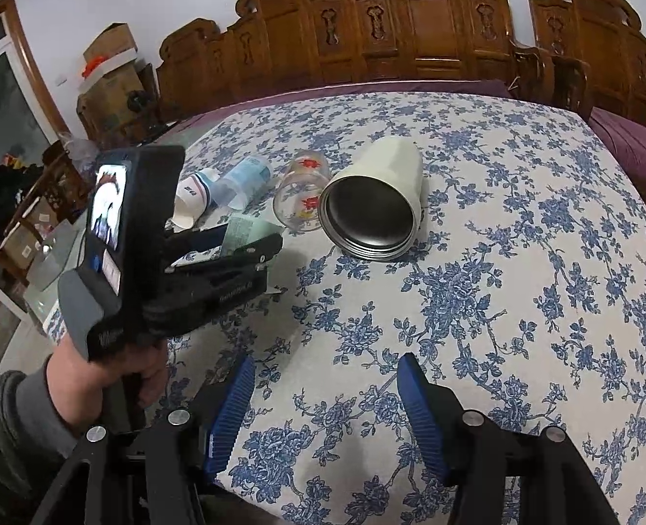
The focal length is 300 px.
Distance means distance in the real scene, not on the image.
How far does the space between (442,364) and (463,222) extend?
163 mm

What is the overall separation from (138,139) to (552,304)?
2183mm

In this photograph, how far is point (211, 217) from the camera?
0.420 m

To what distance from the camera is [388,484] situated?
15.1 cm

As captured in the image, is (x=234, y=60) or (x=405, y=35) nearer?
(x=405, y=35)

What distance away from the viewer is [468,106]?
517mm

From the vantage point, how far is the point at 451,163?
37.3cm

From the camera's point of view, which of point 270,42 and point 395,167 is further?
point 270,42

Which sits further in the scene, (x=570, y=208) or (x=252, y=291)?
(x=570, y=208)

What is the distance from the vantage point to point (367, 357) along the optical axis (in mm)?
220

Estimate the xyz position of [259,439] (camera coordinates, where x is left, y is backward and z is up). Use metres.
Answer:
(0.048, -0.192, -0.132)

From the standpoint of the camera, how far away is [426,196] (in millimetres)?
333

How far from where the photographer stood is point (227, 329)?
27.2 centimetres

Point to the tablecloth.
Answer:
[496, 298]

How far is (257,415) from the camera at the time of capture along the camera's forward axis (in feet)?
0.676

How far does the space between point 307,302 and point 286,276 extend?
1.66 inches

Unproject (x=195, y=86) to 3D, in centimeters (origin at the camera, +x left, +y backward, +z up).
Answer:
(80.9, -154.4, 114.2)

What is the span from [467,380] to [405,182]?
0.538 ft
